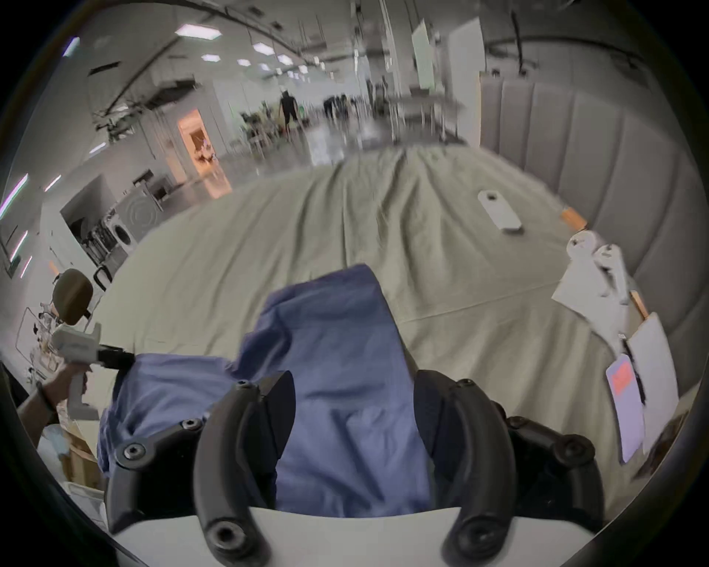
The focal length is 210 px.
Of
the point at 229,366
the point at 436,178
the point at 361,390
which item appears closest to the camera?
the point at 361,390

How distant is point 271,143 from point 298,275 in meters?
5.500

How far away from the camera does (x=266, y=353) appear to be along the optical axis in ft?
0.805

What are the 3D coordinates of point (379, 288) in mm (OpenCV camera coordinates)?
(34, 6, 287)

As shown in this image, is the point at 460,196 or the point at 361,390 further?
the point at 460,196

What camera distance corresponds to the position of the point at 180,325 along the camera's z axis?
12.18 inches

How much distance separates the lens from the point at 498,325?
0.722 feet

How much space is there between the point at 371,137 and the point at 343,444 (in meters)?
3.296

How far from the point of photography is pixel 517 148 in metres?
0.472

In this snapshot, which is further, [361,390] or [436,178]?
[436,178]

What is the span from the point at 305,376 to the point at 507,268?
326mm

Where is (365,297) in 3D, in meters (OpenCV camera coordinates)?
(0.014, 0.019, 0.276)

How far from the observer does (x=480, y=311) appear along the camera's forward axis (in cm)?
23.9

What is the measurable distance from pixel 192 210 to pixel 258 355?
0.951 meters

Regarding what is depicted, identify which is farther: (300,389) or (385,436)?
(300,389)

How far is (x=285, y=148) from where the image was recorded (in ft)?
11.889

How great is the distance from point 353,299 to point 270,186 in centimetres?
61.7

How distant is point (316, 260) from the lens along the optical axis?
35.1cm

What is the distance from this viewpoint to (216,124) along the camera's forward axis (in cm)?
429.3

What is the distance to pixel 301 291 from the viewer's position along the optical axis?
11.64 inches

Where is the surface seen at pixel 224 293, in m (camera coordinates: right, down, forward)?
(-0.241, 0.018, 0.340)

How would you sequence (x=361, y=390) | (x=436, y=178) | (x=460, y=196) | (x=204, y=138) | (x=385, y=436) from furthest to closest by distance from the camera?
(x=204, y=138)
(x=436, y=178)
(x=460, y=196)
(x=361, y=390)
(x=385, y=436)

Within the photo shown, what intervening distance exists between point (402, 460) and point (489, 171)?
705mm
